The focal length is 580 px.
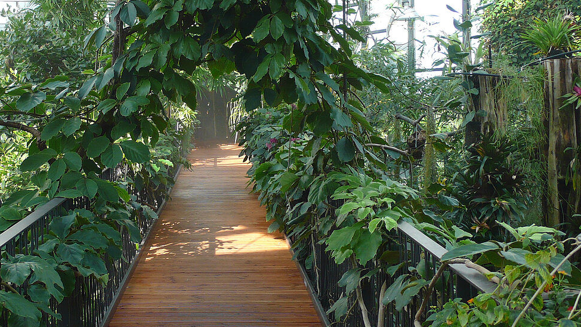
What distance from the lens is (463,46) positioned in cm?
467

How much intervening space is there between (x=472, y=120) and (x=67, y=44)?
9.48 feet

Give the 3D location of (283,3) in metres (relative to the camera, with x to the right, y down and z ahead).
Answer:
(-0.03, -0.62, 2.23)

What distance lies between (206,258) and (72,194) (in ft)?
7.59

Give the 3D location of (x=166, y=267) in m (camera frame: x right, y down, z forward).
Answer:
(-0.90, 0.74, 4.20)

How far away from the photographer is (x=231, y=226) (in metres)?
5.39

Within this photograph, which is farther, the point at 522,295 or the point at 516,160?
the point at 516,160

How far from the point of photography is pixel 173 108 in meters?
7.23

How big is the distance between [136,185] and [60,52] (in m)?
1.51

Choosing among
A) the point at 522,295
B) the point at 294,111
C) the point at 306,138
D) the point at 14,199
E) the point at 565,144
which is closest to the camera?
the point at 522,295

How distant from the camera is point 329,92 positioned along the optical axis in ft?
8.10

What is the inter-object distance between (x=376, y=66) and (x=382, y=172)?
3.41 meters

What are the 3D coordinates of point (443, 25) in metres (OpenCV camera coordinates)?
(2.57, -2.37, 10.22)

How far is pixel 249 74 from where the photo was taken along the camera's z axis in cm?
228

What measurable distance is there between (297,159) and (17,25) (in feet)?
7.74

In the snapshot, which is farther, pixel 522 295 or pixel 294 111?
pixel 294 111

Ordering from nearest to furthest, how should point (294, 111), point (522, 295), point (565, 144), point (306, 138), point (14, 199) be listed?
point (522, 295)
point (14, 199)
point (294, 111)
point (565, 144)
point (306, 138)

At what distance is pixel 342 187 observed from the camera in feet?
7.66

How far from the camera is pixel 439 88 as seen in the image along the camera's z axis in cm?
551

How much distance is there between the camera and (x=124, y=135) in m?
2.32

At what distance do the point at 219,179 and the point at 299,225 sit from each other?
4.54m

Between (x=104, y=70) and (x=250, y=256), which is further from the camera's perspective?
(x=250, y=256)

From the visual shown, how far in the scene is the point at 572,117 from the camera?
3.74 metres
